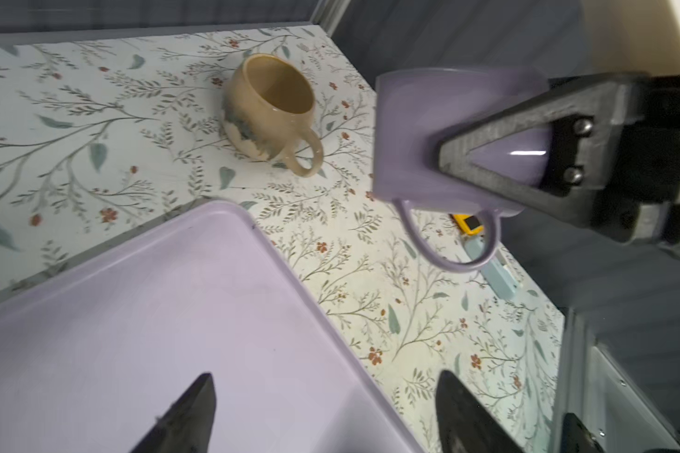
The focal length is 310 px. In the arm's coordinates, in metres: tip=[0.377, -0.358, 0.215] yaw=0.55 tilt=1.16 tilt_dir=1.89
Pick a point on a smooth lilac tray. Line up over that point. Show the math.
Smooth lilac tray: pixel (22, 401)
Where the gripper would land: (203, 433)
Gap right in the picture ≈ -0.114 m
Gap up in the picture ≈ 0.015 m
Picture right, in the arm's axes = (cos(yaw), sin(yaw)) = (cos(0.55), sin(0.55)) = (0.853, 0.523)
Picture up, in the arm's axes = (-sin(yaw), cos(yaw)) = (-0.523, 0.853)
Move = gap right · picture right + gap up · picture up = -0.114 · (0.853, 0.523) + 0.015 · (-0.523, 0.853) = (-0.105, -0.047) m
Goal = tip + move = (0.377, -0.358) + (-0.105, -0.047) = (0.272, -0.405) m
Distance to move = √((-0.105)² + (-0.047)²) = 0.115 m
Lined up to begin with (within 0.02 m)? 0.115 ≥ 0.02, so no
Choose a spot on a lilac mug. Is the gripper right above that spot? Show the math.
Lilac mug: pixel (431, 101)
Where the gripper would land: (203, 433)
Gap right in the picture ≈ 0.052 m
Gap up in the picture ≈ 0.129 m
Picture right, in the arm's axes = (cos(yaw), sin(yaw)) = (cos(0.55), sin(0.55)) = (0.853, 0.523)
Picture up, in the arm's axes = (-sin(yaw), cos(yaw)) = (-0.523, 0.853)
Move = gap right · picture right + gap up · picture up = 0.052 · (0.853, 0.523) + 0.129 · (-0.523, 0.853) = (-0.023, 0.137) m
Goal = tip + move = (0.377, -0.358) + (-0.023, 0.137) = (0.354, -0.221) m
Distance to move = √((-0.023)² + 0.137²) = 0.139 m
Lined up (within 0.02 m)? 0.139 ≥ 0.02, so no
